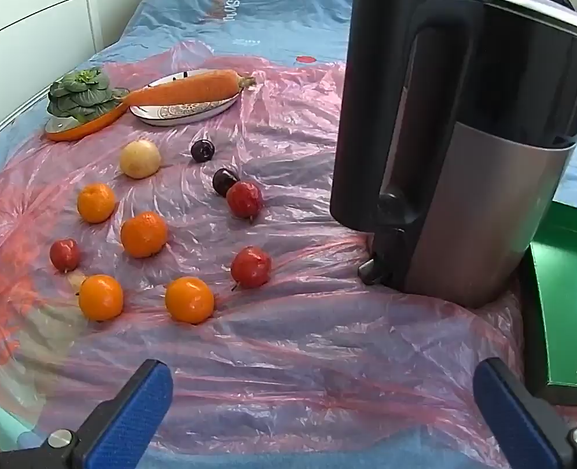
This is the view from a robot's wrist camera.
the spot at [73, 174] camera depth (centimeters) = 40.5
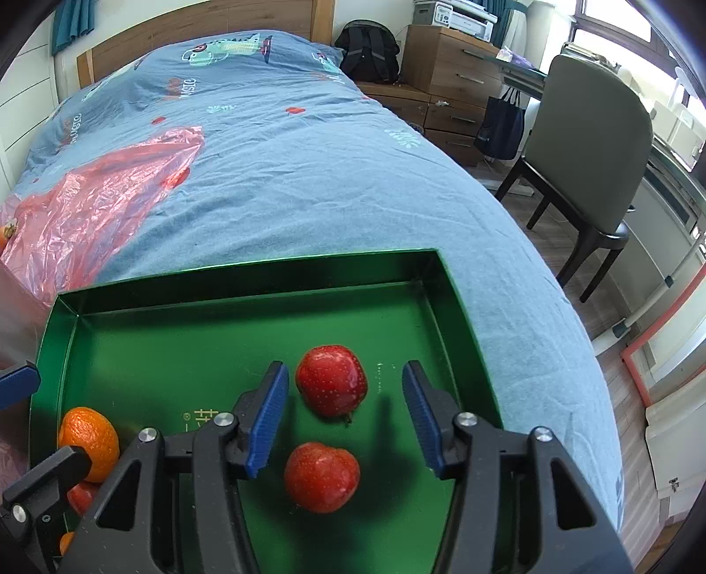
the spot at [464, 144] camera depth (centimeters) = 132.5
